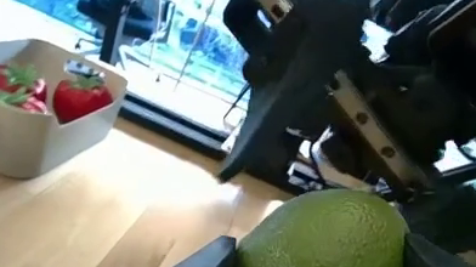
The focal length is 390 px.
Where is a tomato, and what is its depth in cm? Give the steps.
Pixel: (80, 96)
Opposite edges: (53, 107), (103, 85)
Apparent span = sqrt((103 - 53)^2 + (107 - 85)^2) = 55 px
True span: about 6.6 cm
Depth = focal length * true span / apparent span = 390 * 6.6 / 55 = 46.8 cm
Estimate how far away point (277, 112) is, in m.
0.140
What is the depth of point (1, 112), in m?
0.358
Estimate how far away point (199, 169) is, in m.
0.568
